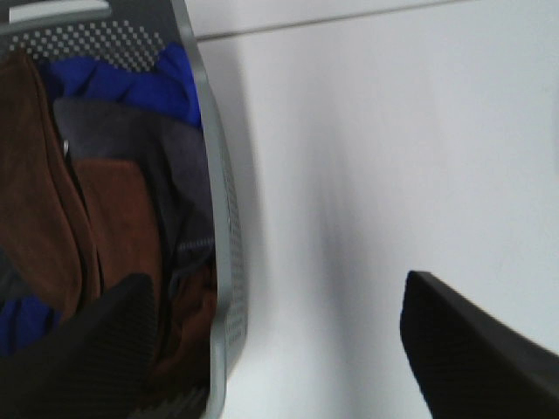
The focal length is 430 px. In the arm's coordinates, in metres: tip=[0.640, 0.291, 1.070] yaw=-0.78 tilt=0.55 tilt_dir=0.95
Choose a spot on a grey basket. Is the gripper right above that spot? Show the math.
Grey basket: at (217, 219)
Spot straight below the gripper: (302, 279)
Offset right in the picture ≈ -0.057 m
Offset up in the picture ≈ 0.045 m
Picture right, in the arm's axes = (cos(yaw), sin(yaw)) = (cos(-0.78), sin(-0.78)) = (0.711, -0.703)
Picture up, in the arm's axes = (-sin(yaw), cos(yaw)) = (0.703, 0.711)
Move = offset right × picture right + offset up × picture up = -0.057 × (0.711, -0.703) + 0.045 × (0.703, 0.711) = (-0.009, 0.072) m
Target = tip + move = (0.640, 0.291) + (-0.009, 0.072) = (0.631, 0.363) m
Distance to move = √((-0.009)² + 0.072²) = 0.073 m
Lined up (within 0.02 m)? 0.073 ≥ 0.02, so no
